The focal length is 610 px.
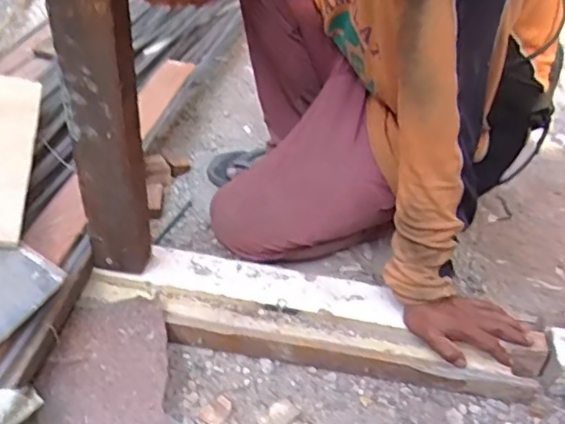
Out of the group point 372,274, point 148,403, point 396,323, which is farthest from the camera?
point 372,274

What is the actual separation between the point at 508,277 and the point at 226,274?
0.468 meters

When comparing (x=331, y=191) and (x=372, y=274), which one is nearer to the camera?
(x=331, y=191)

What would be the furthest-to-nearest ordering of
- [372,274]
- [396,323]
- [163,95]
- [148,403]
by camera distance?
[163,95]
[372,274]
[396,323]
[148,403]

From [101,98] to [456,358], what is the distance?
552 millimetres

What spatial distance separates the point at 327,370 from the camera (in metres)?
0.841

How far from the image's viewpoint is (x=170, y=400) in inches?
31.57

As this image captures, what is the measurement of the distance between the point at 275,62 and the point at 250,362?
46.0 cm

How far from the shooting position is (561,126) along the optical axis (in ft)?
4.545

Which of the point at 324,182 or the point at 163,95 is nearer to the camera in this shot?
the point at 324,182

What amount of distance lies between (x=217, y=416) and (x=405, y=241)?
1.108 ft

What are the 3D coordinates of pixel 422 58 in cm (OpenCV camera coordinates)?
(15.1, -16.6, 67.4)

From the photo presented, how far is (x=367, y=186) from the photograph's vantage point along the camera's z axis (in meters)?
0.892

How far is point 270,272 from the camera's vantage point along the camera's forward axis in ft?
2.961

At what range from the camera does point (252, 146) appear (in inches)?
46.63

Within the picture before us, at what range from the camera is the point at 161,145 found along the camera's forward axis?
118.8 cm

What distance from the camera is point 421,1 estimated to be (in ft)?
2.081

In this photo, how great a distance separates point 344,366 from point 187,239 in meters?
0.341

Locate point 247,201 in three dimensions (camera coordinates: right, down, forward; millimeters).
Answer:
(-51, -15, 897)

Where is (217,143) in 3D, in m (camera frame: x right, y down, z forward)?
(-0.129, -0.135, 1.204)

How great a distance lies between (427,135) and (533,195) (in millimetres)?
542

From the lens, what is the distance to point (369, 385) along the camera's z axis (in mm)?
837
